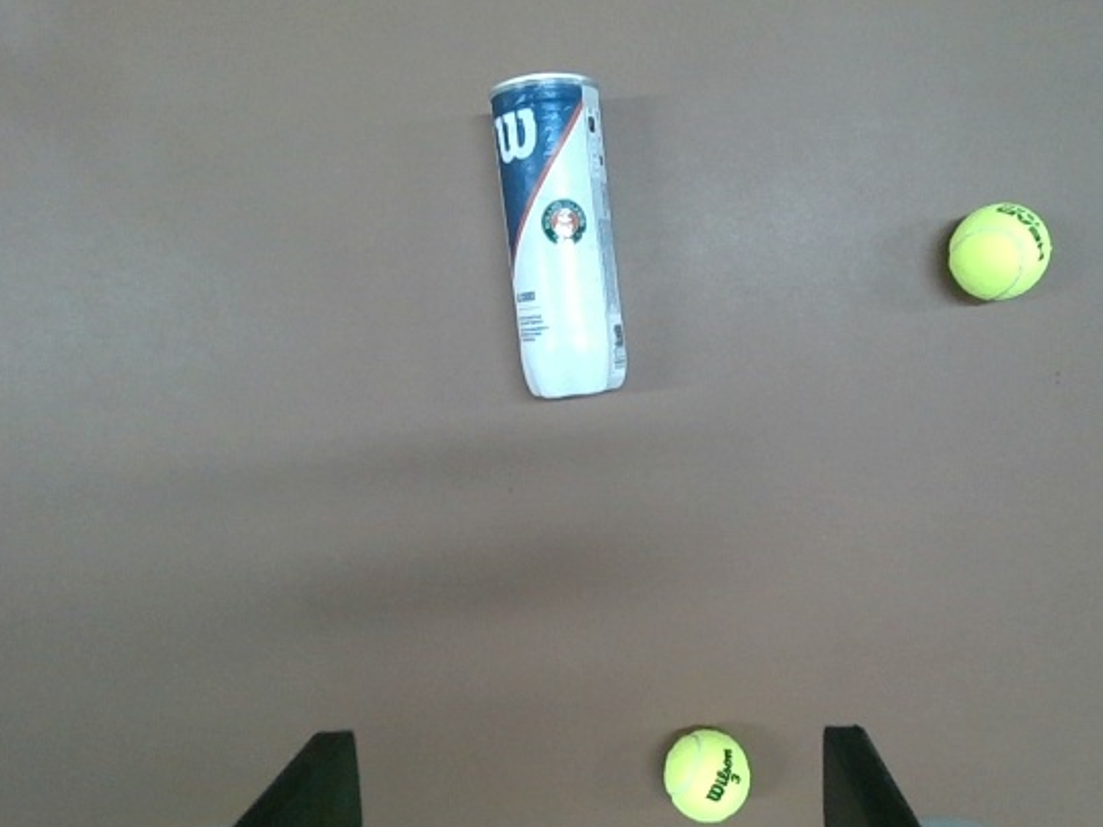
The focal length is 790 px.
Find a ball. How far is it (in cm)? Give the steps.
Position in the image: (999, 246)
Endpoints: (999, 203), (999, 299)
Span in pixels = 299 - 203 = 96 px
Actual span ≈ 6.5 cm
Distance from the camera = focal length * actual span / span in pixels = 790 * 6.5 / 96 = 53.5 cm
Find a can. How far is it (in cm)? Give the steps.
Position in the image: (546, 113)
Endpoints: (541, 75), (580, 395)
Span in pixels = sqrt((580 - 541)^2 + (395 - 75)^2) = 322 px
Actual span ≈ 20.7 cm
Distance from the camera = focal length * actual span / span in pixels = 790 * 20.7 / 322 = 50.8 cm
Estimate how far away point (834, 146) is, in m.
0.57
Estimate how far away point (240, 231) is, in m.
0.59
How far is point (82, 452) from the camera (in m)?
0.61
